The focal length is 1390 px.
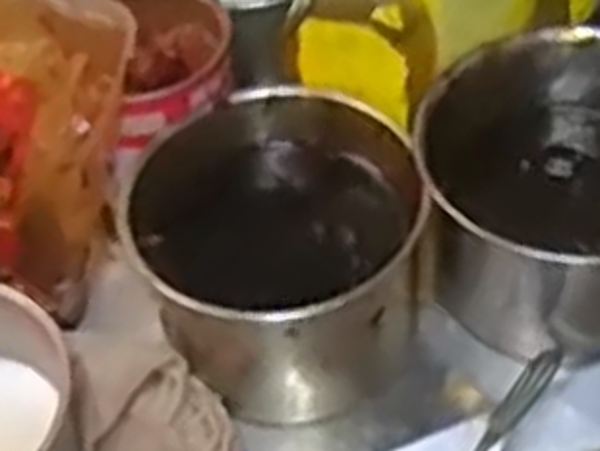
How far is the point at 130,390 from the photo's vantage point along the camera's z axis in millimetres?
703

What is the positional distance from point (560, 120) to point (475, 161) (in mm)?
51

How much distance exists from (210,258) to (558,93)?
0.209 m

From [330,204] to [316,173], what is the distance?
0.061 ft

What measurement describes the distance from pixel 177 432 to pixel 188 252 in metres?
0.101

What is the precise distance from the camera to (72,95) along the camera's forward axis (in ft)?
2.295

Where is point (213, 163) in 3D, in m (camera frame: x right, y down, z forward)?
(-0.045, -0.033, 0.732)

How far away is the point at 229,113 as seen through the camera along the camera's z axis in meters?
0.728

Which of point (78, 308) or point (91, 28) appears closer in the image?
point (91, 28)

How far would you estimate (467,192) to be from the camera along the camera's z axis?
0.752 meters

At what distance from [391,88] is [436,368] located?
150 millimetres

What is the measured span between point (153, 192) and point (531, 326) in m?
0.210

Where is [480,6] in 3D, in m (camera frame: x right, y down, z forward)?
(0.096, -0.115, 0.729)

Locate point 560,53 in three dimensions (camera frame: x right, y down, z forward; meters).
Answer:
(0.141, -0.093, 0.749)

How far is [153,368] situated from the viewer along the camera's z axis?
0.703m

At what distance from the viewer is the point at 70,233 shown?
0.741 metres

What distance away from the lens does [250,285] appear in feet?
2.473

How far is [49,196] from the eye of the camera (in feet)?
2.387

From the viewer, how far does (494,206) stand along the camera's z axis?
751 millimetres
